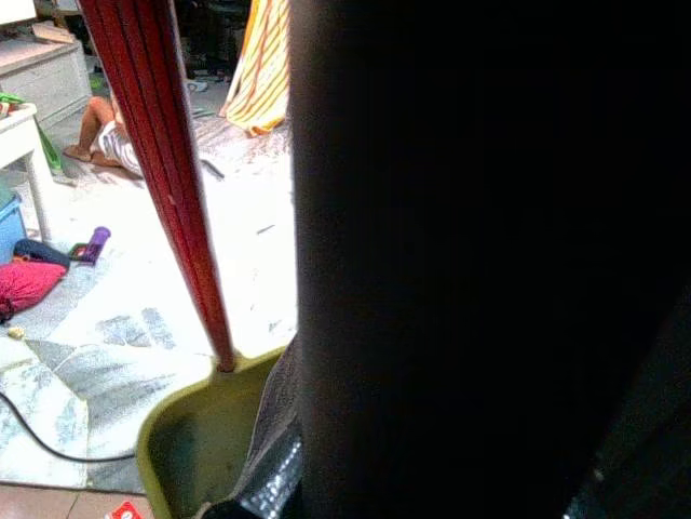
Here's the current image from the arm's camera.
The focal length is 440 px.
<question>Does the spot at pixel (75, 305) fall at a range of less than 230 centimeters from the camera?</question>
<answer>Yes.</answer>
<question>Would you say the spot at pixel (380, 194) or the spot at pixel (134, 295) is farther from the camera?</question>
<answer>spot at pixel (134, 295)</answer>
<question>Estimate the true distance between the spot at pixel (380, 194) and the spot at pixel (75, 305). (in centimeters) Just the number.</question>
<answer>123.6</answer>
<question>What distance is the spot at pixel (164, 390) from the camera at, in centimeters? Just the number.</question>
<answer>93.0</answer>
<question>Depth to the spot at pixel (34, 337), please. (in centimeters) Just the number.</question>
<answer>99.0</answer>
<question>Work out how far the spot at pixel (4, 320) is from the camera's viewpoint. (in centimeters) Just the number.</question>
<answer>101.5</answer>
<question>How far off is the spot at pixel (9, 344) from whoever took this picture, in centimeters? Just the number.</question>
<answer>96.9</answer>
